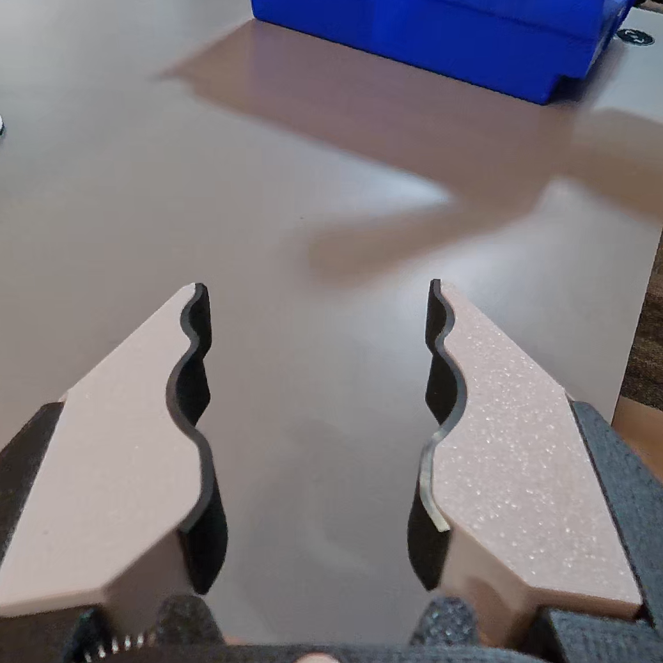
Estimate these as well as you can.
distance camera the spot at pixel (571,247)
Measure in meters. Number only.
0.286
Estimate how far from the lens the spot at pixel (605,456) is. Measure in meters. Number only.
0.081
In this picture, how far from the camera is the spot at pixel (447,429)? Measure in meters. Number only.
0.092
What's the depth of the spot at pixel (344,2) in this frame? Measure in meters. Number only.
0.404
How far does the spot at pixel (188,382) lie from the point of view of this shot? Measure in meters. Number only.
0.099
Estimate, in the real 3D scene, the distance from the spot at pixel (412,651) to the spot at pixel (571,247). Measure in meters. Number only.
0.275
Which has the larger depth value, the spot at pixel (412,651) or the spot at pixel (191,192)?
spot at pixel (191,192)
